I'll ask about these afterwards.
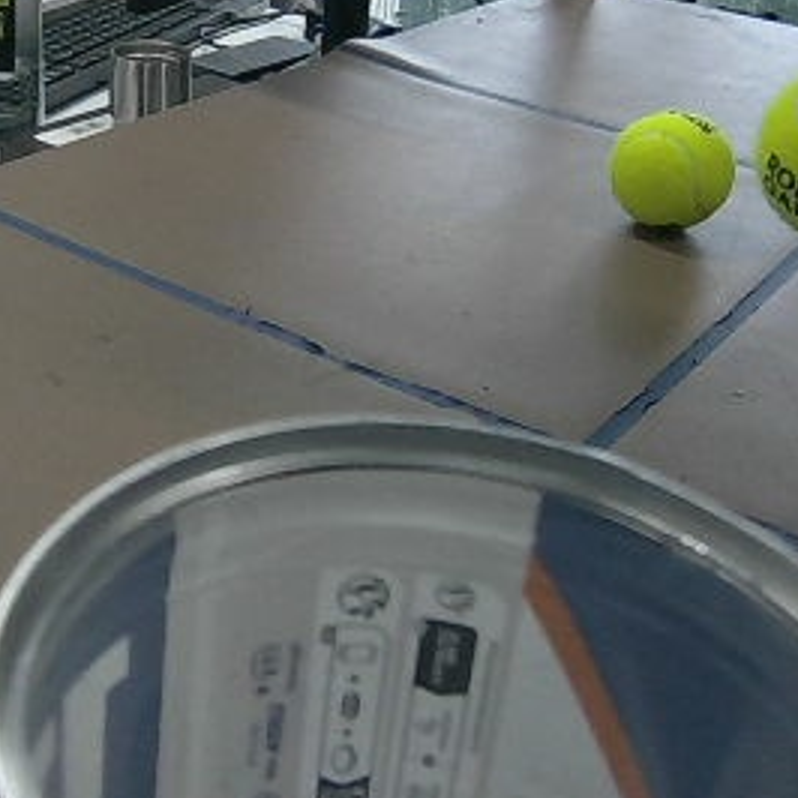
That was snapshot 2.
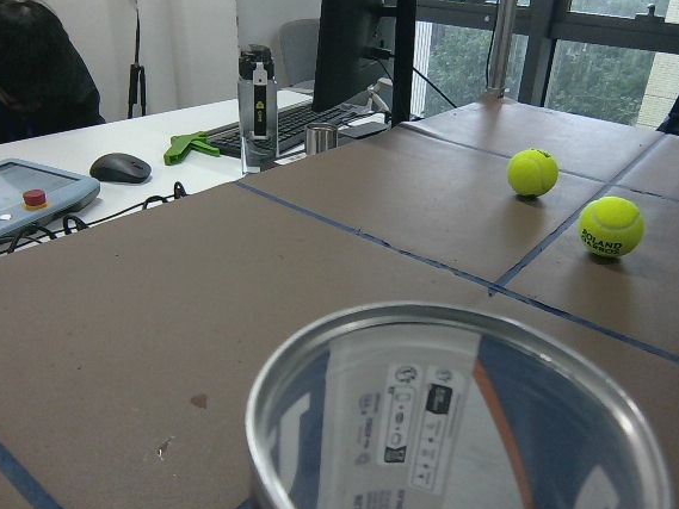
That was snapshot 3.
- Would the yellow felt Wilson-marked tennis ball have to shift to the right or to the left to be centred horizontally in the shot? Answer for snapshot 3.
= left
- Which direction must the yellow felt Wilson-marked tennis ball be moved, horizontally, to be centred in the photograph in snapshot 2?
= left
